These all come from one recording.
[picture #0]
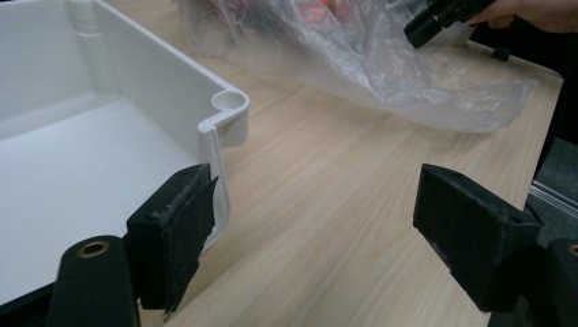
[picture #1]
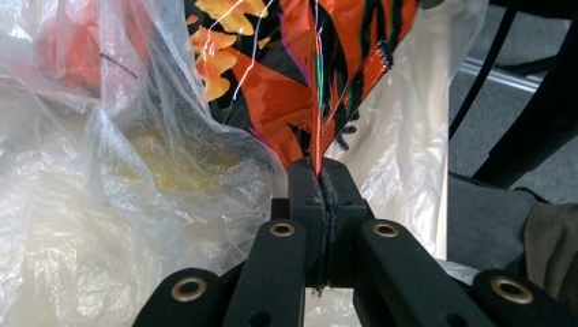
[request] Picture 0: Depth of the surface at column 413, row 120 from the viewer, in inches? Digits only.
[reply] 11.3
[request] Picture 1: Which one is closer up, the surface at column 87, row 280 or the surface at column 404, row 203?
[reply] surface at column 87, row 280
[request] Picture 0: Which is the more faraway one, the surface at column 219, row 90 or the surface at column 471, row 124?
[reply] surface at column 471, row 124
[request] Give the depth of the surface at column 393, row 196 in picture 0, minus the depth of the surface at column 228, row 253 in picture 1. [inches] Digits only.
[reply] 2.6
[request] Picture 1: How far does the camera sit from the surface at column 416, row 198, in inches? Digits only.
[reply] 7.2
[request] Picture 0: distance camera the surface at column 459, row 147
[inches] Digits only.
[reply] 10.8
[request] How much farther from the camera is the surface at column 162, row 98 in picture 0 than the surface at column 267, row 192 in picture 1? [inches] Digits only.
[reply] 1.7
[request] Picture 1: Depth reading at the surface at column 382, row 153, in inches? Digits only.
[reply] 7.7
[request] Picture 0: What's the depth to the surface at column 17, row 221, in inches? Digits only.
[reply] 7.0
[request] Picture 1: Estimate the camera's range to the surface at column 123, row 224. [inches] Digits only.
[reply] 6.3
